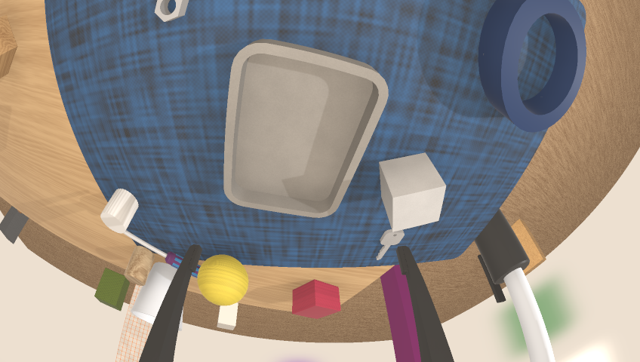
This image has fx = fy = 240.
Check which of the ball @ (223,280) and the point at (509,136) is farther from the camera.
The ball @ (223,280).
What's the depth of the cube @ (411,191) in this frame in cm?
14.1 cm.
How far off is the key @ (389,240) from whoever took this picture in cm?
23.2 cm.
